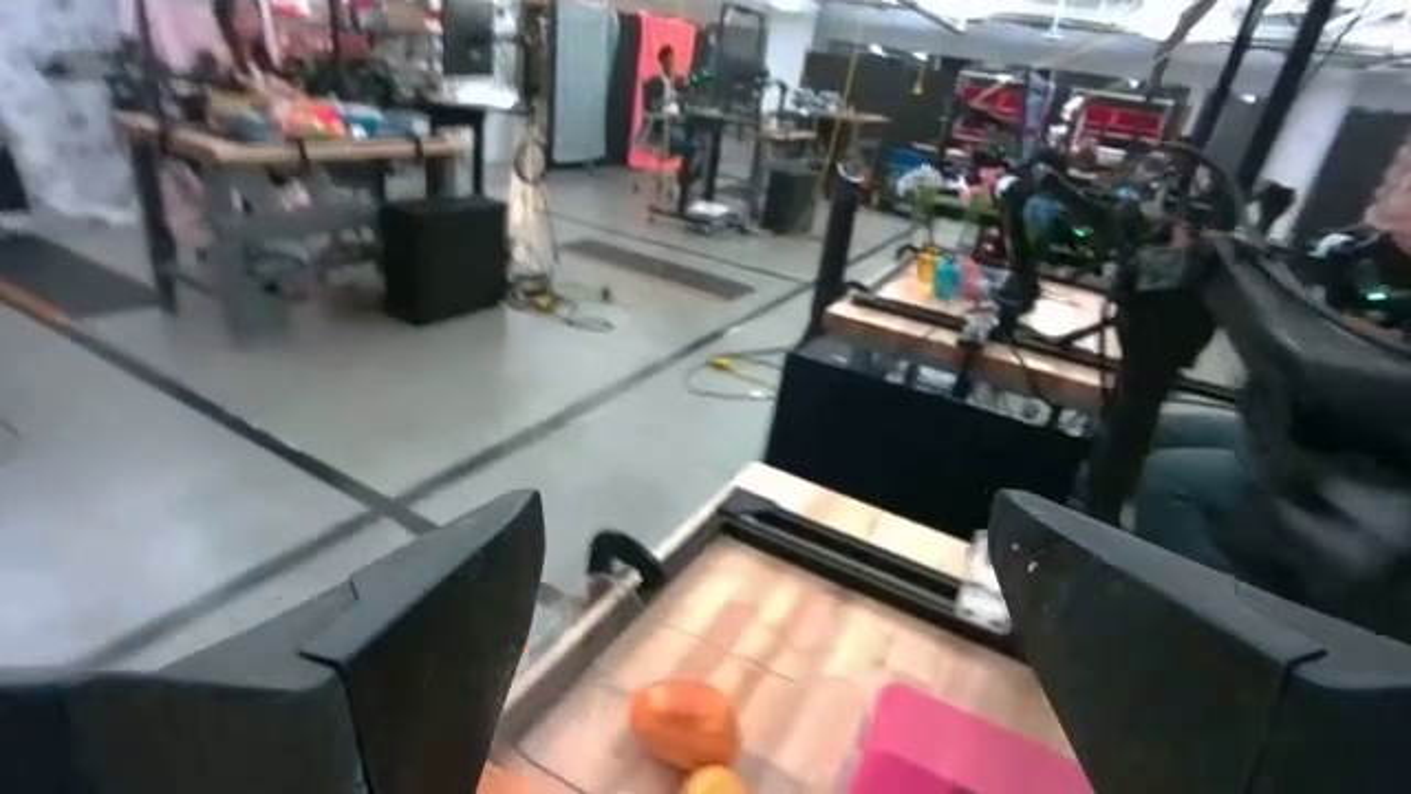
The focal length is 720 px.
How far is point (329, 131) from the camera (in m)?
3.16
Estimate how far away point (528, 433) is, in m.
2.76
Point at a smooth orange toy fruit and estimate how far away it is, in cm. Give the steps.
Location: (684, 720)
Edges: (633, 734), (735, 716)
Span in pixels = √((735 - 633)² + (734 - 716)²) = 104 px
Actual span ≈ 8.2 cm
Depth = focal length × actual span / span in pixels = 720 × 8.2 / 104 = 56.8 cm
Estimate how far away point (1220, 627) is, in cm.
6.6
